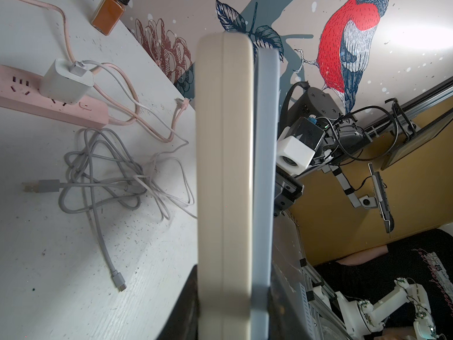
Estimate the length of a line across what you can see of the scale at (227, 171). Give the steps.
Real size ≈ 2.6 cm
Edges: (196, 185), (274, 185)
Size in pixels = 274 − 196 = 78 px
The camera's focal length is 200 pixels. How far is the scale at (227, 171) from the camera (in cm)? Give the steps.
Distance from the camera = focal length × real size ÷ size in pixels = 200 × 2.6 ÷ 78 = 6.7 cm
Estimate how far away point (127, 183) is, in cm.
36.1
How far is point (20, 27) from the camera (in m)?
0.341
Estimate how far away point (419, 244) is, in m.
1.038
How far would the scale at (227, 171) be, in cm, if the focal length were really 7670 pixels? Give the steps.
Distance from the camera = focal length × real size ÷ size in pixels = 7670 × 2.6 ÷ 78 = 255.7 cm
